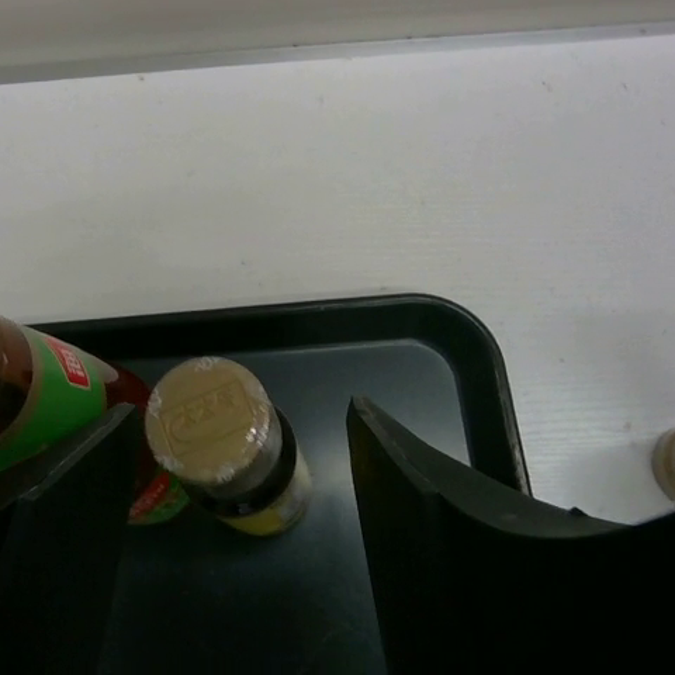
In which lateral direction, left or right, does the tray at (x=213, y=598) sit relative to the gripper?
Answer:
Left.
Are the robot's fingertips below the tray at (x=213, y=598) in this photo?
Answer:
No.
